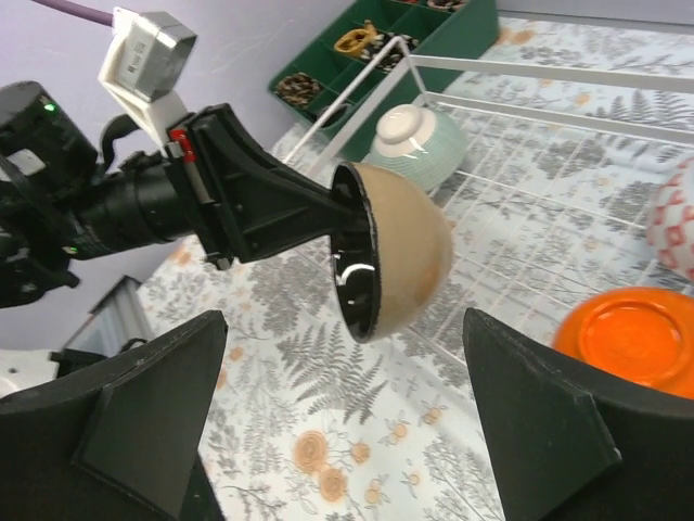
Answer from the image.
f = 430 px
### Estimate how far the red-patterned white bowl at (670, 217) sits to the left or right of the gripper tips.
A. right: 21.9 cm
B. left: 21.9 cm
A

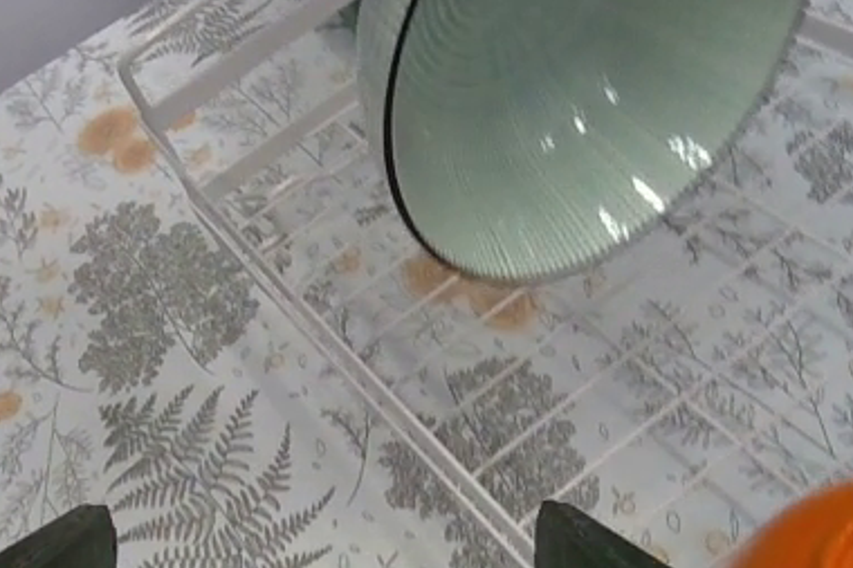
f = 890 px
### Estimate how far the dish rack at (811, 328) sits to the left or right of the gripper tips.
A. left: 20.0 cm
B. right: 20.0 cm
B

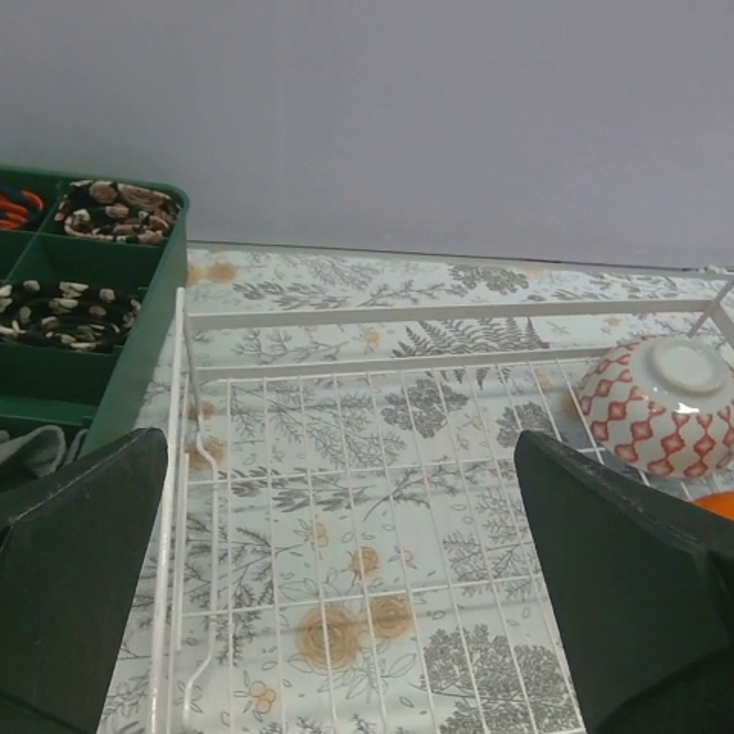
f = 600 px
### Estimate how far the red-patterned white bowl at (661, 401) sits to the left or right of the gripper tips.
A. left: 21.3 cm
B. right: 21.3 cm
B

